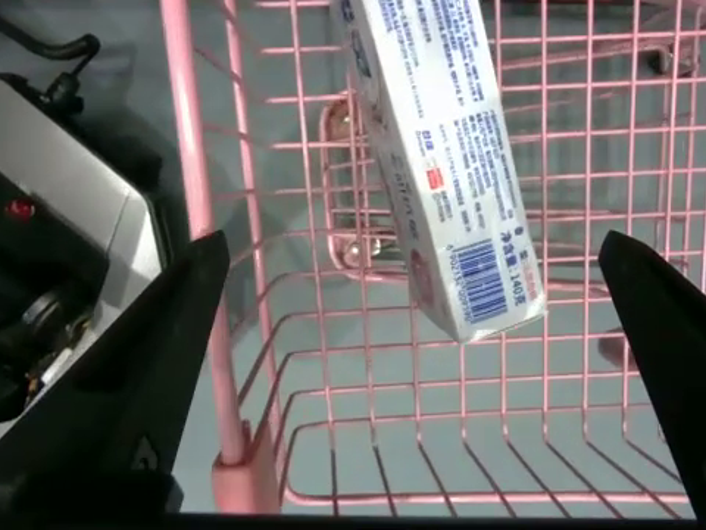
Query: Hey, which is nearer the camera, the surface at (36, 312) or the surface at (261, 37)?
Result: surface at (36, 312)
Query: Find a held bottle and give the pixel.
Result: No held bottle in this image.
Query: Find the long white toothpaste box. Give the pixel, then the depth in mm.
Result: (443, 147), 186 millimetres
